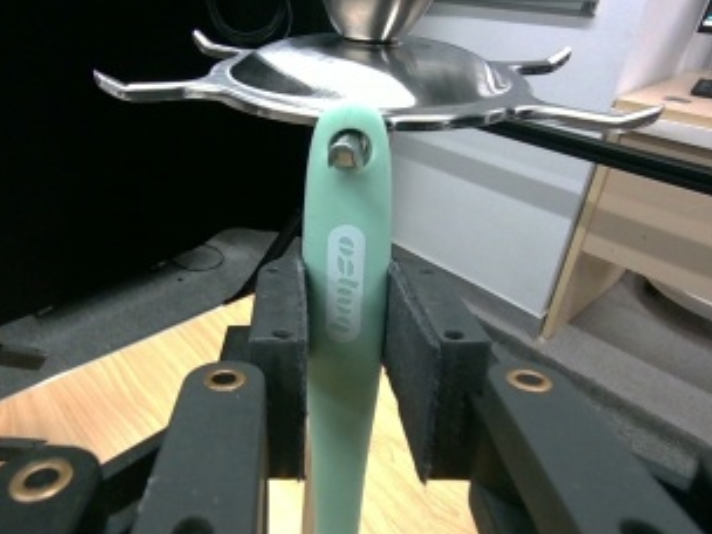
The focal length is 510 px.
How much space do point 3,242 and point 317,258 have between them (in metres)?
1.495

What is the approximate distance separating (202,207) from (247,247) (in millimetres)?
287

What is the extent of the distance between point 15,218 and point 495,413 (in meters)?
1.513

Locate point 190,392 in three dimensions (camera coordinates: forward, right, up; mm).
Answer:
(64, -22, -16)

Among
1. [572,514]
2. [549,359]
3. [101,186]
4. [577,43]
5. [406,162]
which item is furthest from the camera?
[406,162]

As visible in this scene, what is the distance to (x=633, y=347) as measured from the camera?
165.2cm

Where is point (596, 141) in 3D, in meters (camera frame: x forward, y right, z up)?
(1.064, 0.472, 0.249)

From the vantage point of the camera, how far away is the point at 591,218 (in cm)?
144.5

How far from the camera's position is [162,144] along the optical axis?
4.924ft

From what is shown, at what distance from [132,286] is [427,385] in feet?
5.800

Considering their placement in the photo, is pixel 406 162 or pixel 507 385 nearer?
pixel 507 385

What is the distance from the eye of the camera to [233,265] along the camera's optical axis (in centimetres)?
184.1

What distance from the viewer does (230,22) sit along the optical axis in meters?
1.475

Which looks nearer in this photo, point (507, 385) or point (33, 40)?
point (507, 385)

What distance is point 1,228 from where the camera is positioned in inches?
48.83

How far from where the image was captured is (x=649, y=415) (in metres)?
1.417

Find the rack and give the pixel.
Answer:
[368, 80]

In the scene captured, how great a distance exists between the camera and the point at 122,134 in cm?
138.5
